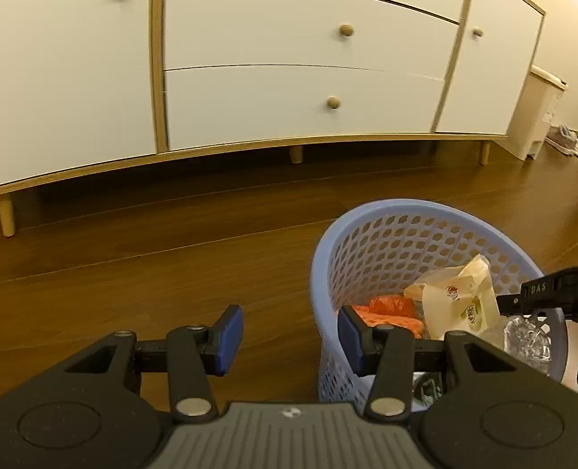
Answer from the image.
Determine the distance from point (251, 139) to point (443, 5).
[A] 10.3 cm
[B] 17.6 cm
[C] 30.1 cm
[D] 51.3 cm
D

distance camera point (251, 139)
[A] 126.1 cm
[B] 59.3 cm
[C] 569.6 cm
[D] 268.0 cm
B

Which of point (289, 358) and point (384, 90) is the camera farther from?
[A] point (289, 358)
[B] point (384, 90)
B

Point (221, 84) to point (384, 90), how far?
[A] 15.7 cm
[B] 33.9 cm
B

